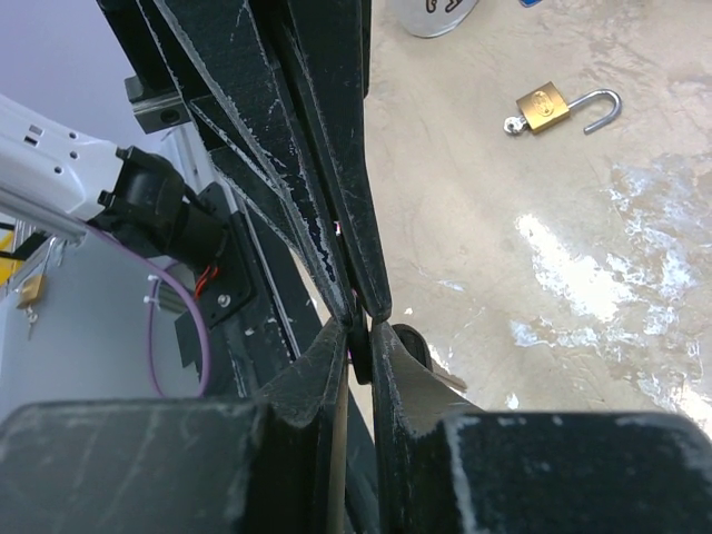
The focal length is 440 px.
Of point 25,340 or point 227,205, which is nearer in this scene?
point 227,205

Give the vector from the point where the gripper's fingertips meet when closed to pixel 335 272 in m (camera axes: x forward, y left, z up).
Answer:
(-0.043, 0.006, 0.018)

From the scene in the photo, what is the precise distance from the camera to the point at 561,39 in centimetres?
38.6

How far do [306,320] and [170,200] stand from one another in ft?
0.586

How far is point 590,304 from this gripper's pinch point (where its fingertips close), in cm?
21.3

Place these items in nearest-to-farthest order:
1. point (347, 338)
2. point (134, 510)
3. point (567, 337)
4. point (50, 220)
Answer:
1. point (134, 510)
2. point (347, 338)
3. point (567, 337)
4. point (50, 220)

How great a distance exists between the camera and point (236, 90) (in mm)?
91

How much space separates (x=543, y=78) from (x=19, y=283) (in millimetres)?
904

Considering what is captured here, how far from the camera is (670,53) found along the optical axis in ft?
1.083

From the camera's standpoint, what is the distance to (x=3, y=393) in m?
0.671

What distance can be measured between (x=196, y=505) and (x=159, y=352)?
0.533 meters

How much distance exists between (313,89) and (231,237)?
1.422 feet

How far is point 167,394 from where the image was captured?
472 millimetres

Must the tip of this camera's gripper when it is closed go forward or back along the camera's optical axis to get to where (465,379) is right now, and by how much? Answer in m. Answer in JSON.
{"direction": "forward", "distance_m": 0.171}

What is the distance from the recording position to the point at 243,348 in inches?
17.36

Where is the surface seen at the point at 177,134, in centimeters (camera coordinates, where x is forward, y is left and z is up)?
(69.0, 29.7, 22.2)

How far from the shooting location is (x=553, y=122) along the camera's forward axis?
1.166 feet

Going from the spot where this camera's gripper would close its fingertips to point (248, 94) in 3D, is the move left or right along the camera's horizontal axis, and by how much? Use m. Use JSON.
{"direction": "left", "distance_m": 0.023}

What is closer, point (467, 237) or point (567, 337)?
point (567, 337)

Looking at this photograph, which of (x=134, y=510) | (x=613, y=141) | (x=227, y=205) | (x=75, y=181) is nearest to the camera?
(x=134, y=510)

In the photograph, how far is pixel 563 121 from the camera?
0.356 metres

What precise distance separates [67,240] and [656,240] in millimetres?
834

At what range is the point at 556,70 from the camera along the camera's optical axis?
0.377 metres

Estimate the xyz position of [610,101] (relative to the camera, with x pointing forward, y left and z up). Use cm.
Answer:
(34.1, -19.3, 13.5)

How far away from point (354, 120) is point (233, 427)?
0.082m

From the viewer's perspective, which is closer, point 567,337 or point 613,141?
point 567,337

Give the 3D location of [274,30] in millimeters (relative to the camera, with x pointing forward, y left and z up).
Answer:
(93, 19, 52)
